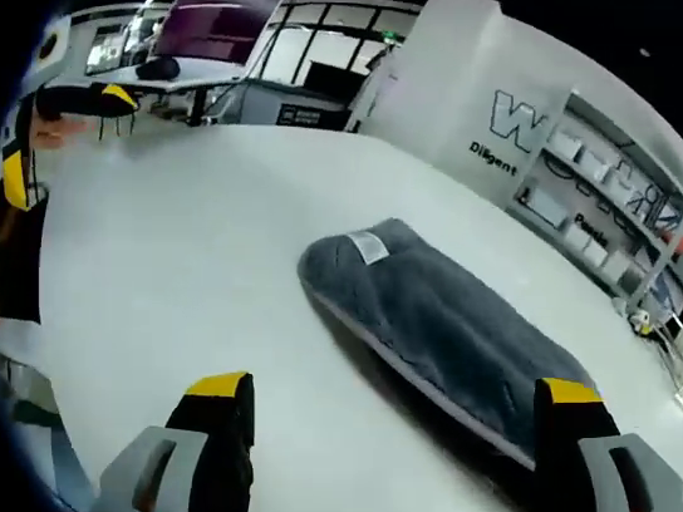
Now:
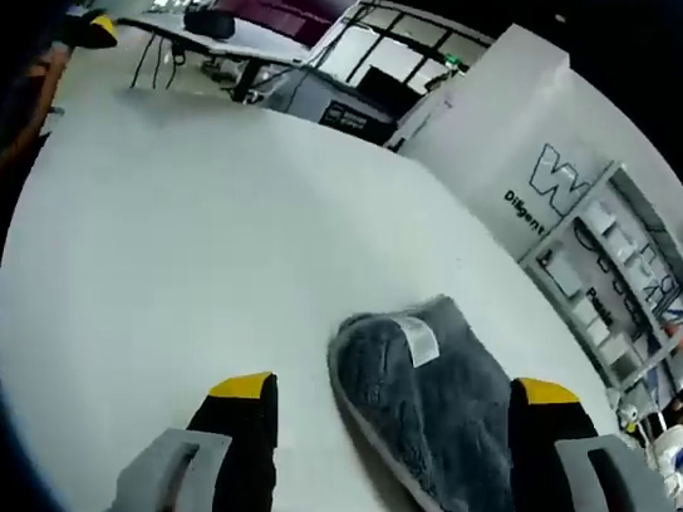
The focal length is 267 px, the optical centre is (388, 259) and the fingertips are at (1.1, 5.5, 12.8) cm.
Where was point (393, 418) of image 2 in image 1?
[349, 295]
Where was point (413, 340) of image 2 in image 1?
[361, 245]
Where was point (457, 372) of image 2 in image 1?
[409, 265]
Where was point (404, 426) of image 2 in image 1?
[358, 298]
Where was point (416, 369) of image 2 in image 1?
[368, 265]
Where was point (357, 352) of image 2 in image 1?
[316, 258]
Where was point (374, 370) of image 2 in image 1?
[329, 265]
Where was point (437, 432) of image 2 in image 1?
[396, 308]
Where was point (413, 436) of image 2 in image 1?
[367, 304]
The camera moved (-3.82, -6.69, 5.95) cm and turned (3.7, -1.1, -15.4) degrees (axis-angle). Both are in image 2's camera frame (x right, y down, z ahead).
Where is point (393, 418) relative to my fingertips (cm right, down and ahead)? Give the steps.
Match in image 1: (349, 295)
Lens distortion: too large to triangulate
Depth by eye ≈ 14.2 cm
Right of the camera ≈ 0.3 cm
Down from the camera ≈ 9.8 cm
From the fingertips = (right, down, depth) - fingertips = (0.3, 9.8, 14.2) - (1.1, 5.5, 12.8) = (-0.8, 4.3, 1.4) cm
Would the fingertips close on that exact spot? no
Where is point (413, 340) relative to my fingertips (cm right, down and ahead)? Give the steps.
Match in image 1: (361, 245)
Lens distortion: small
With the camera's turn undone = (361, 245) rotated by (-3.7, 1.1, 15.4) degrees = (369, 256)
Disparity in y = 256 - 340 = -84 px
Pixels from centre = 256 - 259 = -3 px
Depth = (focal length · move down - pixels from centre · move ahead) / disparity = (267 · (-6.69) - (-3) · 5.95) / (-84) = (-1786.23 - (-17.85)) / (-84) = -1768.38 / (-84) = 21.1 cm
Right of the camera ≈ 2.1 cm
Down from the camera ≈ 6.7 cm
From the fingertips = (right, down, depth) - fingertips = (2.1, 6.7, 21.1) - (1.1, 5.5, 12.8) = (1.0, 1.2, 8.3) cm
Would the fingertips close on that exact spot? no
